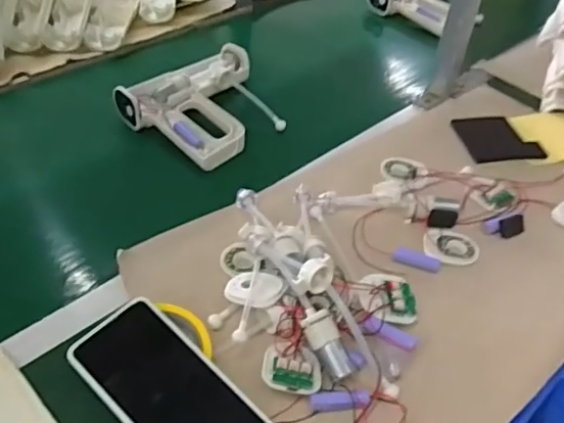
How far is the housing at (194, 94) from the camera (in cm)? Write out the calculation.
Edge pixels: (124, 123), (248, 54)
Actual size: about 20.0 cm
Size in pixels = sqrt((248 - 124)^2 + (123 - 54)^2) = 142 px
Focal length: about 570 px
Distance = focal length * actual size / size in pixels = 570 * 20.0 / 142 = 80.3 cm
